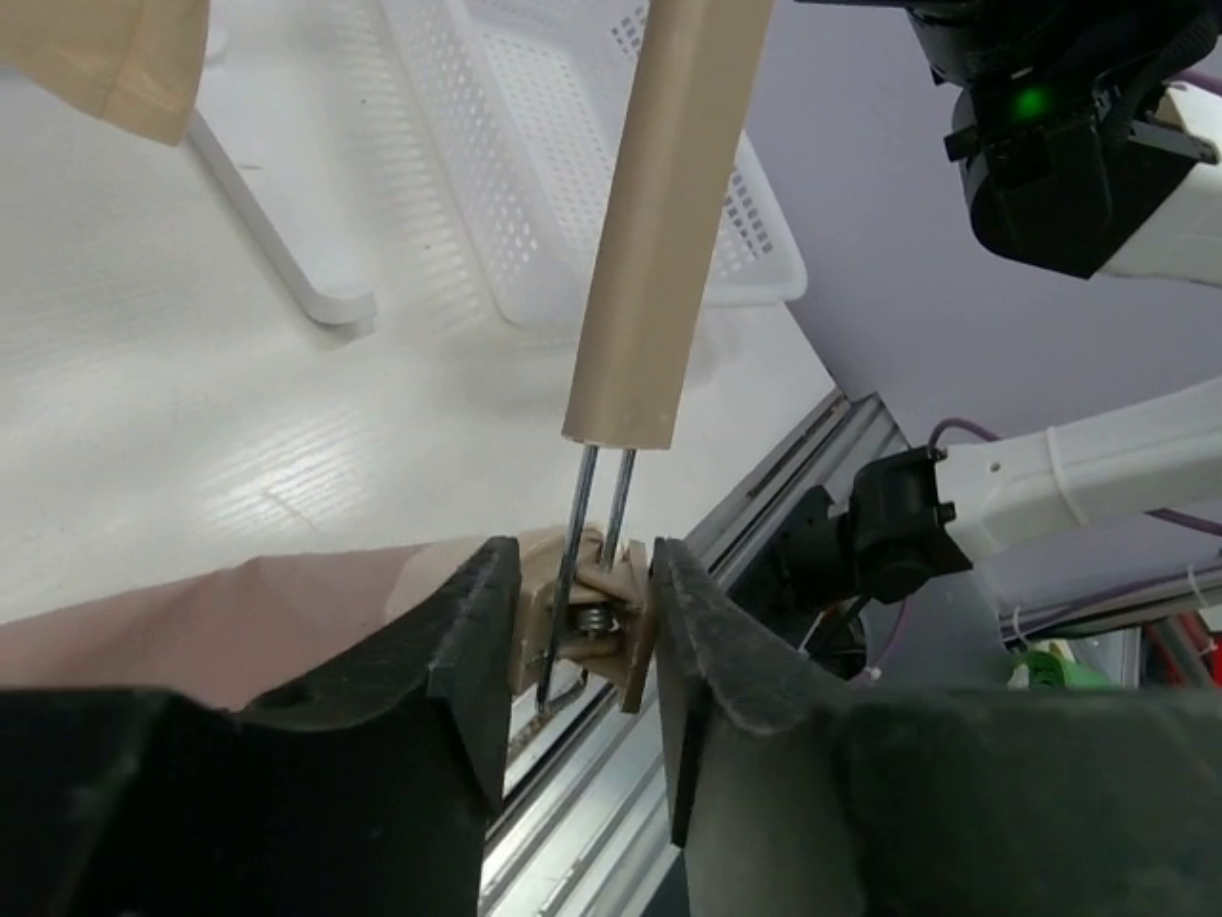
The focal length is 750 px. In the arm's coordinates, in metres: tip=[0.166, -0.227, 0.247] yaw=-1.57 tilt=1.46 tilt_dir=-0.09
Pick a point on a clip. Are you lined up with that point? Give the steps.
Clip: at (596, 627)
Spot straight below the gripper: (243, 738)
Error right in the picture ≈ -0.007 m (measured in the arm's xy plane; from this camera angle, the point appears right of the landing spot)
Error up in the picture ≈ -0.021 m (measured in the arm's xy plane; from this camera angle, the point appears above the landing spot)
Picture right, in the arm's axes = (cos(yaw), sin(yaw)) = (cos(-1.57), sin(-1.57)) = (0.001, -1.000)
Picture up, in the arm's axes = (-sin(yaw), cos(yaw)) = (1.000, 0.001)
Move = error right × picture right + error up × picture up = -0.007 × (0.001, -1.000) + (-0.021) × (1.000, 0.001) = (-0.021, 0.007) m
Target = tip + move = (0.166, -0.227) + (-0.021, 0.007) = (0.145, -0.220) m
Distance to move = √((-0.021)² + 0.007²) = 0.022 m
Lined up (within 0.02 m)? 0.022 ≥ 0.02, so no
